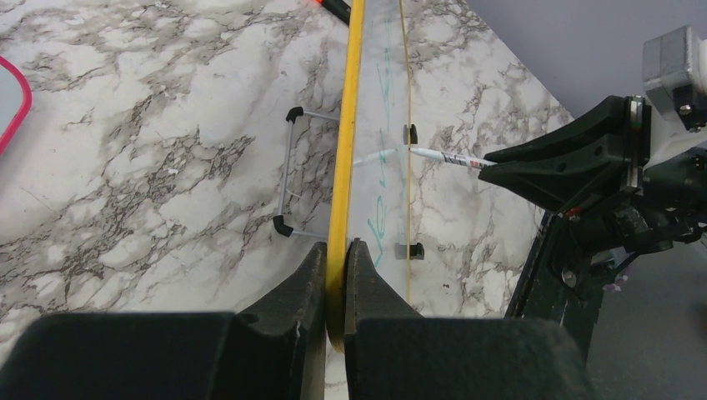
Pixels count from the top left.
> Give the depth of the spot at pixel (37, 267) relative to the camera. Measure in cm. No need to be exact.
In this image, the depth of the spot at pixel (37, 267) is roughly 27 centimeters.
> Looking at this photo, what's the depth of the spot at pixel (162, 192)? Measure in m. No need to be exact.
Seen from the camera, the spot at pixel (162, 192) lies at a depth of 0.33 meters.
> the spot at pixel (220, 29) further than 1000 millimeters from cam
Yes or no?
no
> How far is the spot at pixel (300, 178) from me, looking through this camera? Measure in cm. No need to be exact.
The spot at pixel (300, 178) sits 40 centimeters from the camera.
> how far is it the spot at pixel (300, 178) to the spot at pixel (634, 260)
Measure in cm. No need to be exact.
Between the spot at pixel (300, 178) and the spot at pixel (634, 260), the distance is 60 centimeters.
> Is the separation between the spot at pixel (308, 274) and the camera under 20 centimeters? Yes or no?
yes
